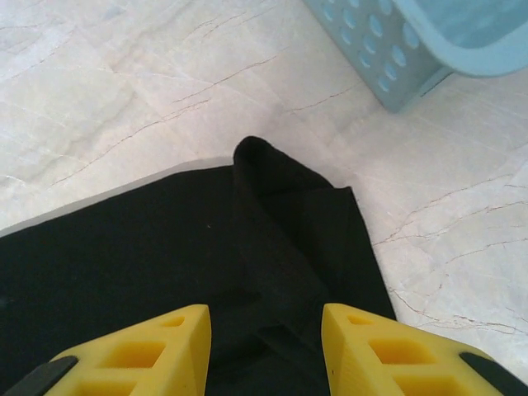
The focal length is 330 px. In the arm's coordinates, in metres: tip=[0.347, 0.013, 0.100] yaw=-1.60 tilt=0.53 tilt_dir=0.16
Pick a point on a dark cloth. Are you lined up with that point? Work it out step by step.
Dark cloth: pixel (256, 238)
Where the gripper would land: (279, 280)
Offset right in the image: about -0.012 m
Offset up in the image: about 0.020 m
Image right, in the arm's axes = (cos(yaw), sin(yaw)) = (cos(-1.60), sin(-1.60)) = (-0.029, -1.000)
Image up, in the arm's axes = (-sin(yaw), cos(yaw)) = (1.000, -0.029)
Move = offset right * image right + offset up * image up = -0.012 * (-0.029, -1.000) + 0.020 * (1.000, -0.029) = (0.020, 0.011) m
Target = tip + move = (0.347, 0.013) + (0.020, 0.011) = (0.367, 0.024) m
Length of the move = sqrt(0.020^2 + 0.011^2) = 0.023 m
Lined up (within 0.02 m)? 0.023 >= 0.02, so no
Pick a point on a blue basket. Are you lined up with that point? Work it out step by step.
Blue basket: pixel (404, 44)
Where the gripper would land: (279, 280)
Offset right in the image: about 0.047 m
Offset up in the image: about 0.089 m
Image right, in the arm's axes = (cos(yaw), sin(yaw)) = (cos(-1.60), sin(-1.60)) = (-0.029, -1.000)
Image up, in the arm's axes = (-sin(yaw), cos(yaw)) = (1.000, -0.029)
Move = offset right * image right + offset up * image up = 0.047 * (-0.029, -1.000) + 0.089 * (1.000, -0.029) = (0.088, -0.050) m
Target = tip + move = (0.347, 0.013) + (0.088, -0.050) = (0.435, -0.037) m
Length of the move = sqrt(0.088^2 + (-0.050)^2) = 0.101 m
Lined up (within 0.02 m)? 0.101 >= 0.02, so no
